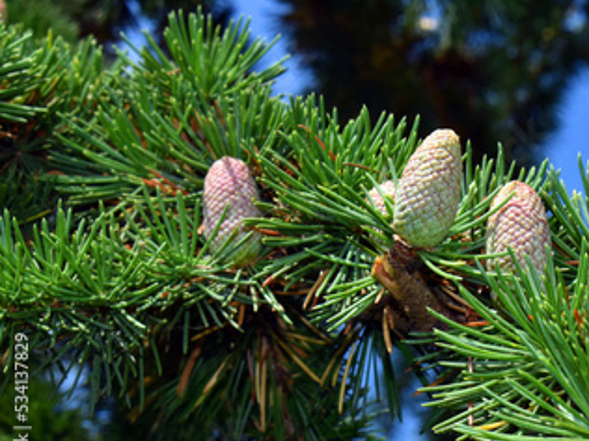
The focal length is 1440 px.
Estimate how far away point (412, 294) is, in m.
0.496
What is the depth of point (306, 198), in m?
0.511
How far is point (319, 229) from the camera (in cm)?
51.8
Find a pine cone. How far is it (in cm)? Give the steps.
Pixel: (429, 190)
Edge pixels: (414, 246), (446, 129)
Size in pixels = sqrt((446 - 414)**2 + (246 - 129)**2) = 121 px
True size ~ 4.1 cm
Depth = focal length * true size / size in pixels = 1440 * 4.1 / 121 = 48.8 cm
